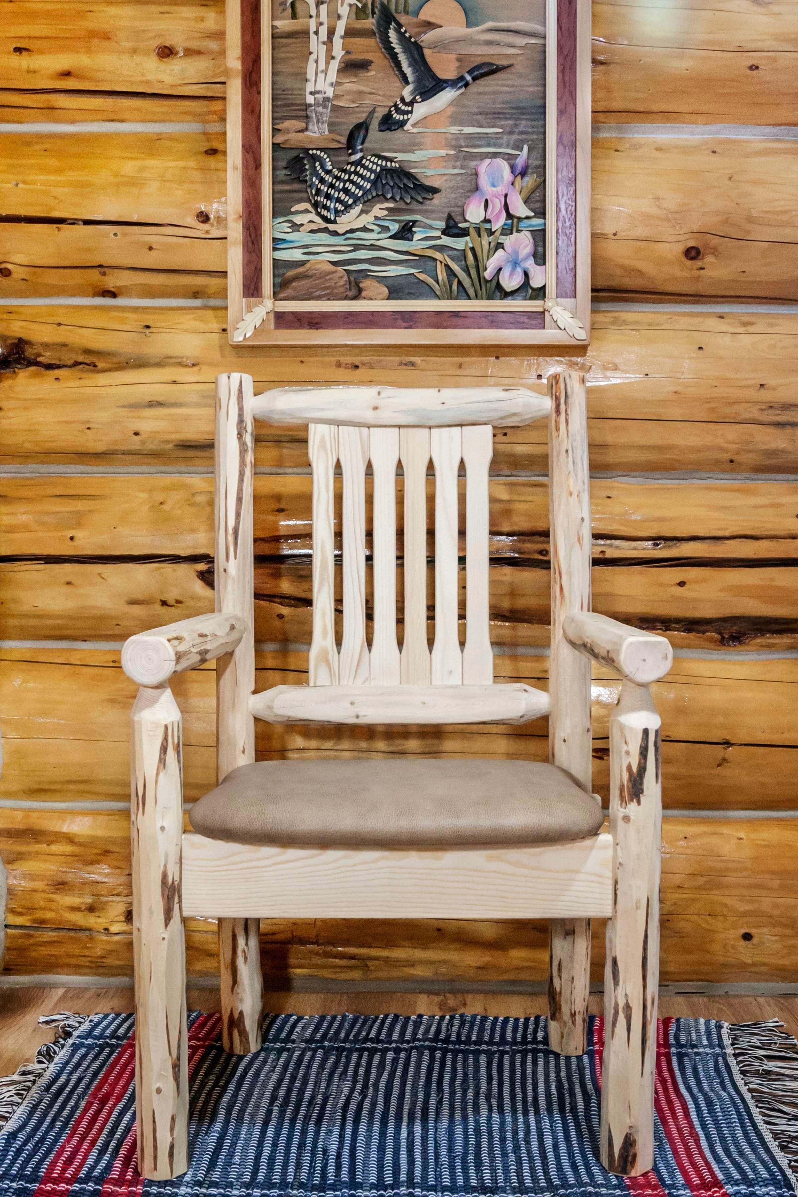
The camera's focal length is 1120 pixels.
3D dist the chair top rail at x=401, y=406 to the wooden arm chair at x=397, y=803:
68.5 centimeters
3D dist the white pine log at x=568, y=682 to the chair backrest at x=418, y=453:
45.3 centimeters
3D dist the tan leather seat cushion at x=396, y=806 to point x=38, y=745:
91.3 centimeters
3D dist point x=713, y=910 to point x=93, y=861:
116.1 centimeters
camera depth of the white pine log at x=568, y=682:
179.2 centimeters
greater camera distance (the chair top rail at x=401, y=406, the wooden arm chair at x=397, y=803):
The chair top rail
